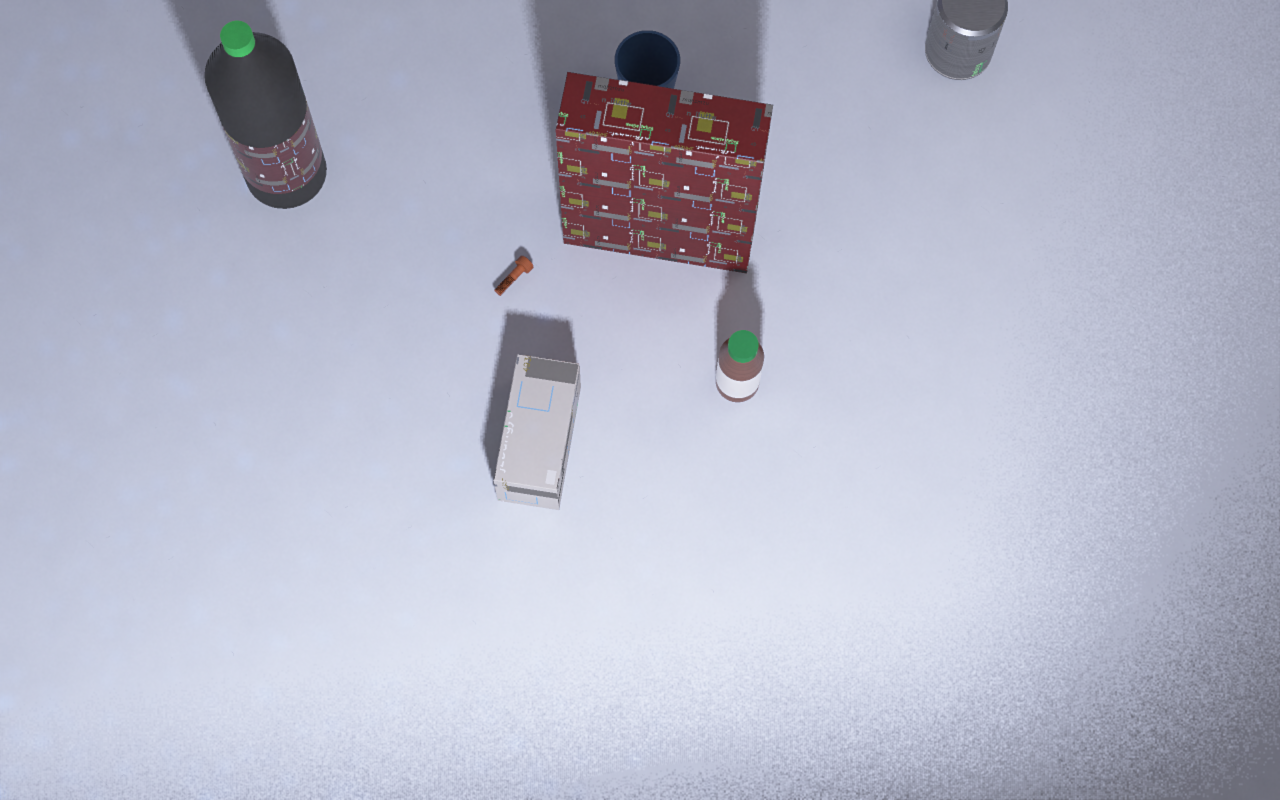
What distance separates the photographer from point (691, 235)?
2.204m

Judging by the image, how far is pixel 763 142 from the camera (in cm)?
201.4

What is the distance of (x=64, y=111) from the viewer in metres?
2.330

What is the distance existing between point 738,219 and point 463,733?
0.577 meters

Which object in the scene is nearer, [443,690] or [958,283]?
[443,690]

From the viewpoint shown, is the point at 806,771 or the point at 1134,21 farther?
the point at 1134,21

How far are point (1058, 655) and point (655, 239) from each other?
587mm

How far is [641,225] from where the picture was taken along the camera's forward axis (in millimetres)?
2202

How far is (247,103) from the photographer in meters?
2.067

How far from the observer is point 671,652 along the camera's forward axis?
215.3 cm

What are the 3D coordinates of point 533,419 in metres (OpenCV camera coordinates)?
(-0.106, 0.019, 2.146)

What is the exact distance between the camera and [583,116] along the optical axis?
79.55 inches

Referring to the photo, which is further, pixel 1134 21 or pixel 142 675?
pixel 1134 21

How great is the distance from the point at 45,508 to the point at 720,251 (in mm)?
738

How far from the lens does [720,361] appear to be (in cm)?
216.1

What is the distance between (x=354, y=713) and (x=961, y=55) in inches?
36.75

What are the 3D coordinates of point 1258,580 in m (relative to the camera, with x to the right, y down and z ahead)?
(0.625, 0.183, 2.180)
